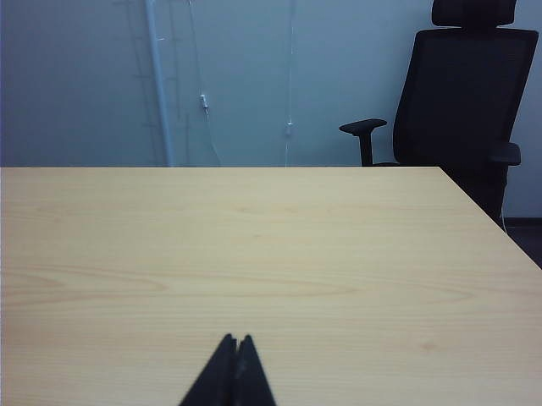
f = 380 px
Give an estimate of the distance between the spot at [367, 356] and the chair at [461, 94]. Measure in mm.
1389 millimetres.

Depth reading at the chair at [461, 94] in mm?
1439 millimetres.

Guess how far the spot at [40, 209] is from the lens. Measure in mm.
581 millimetres.

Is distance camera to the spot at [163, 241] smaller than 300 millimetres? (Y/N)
N.

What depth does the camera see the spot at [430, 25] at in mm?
1626 millimetres.

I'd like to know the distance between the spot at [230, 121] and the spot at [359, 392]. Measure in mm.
1673 millimetres.

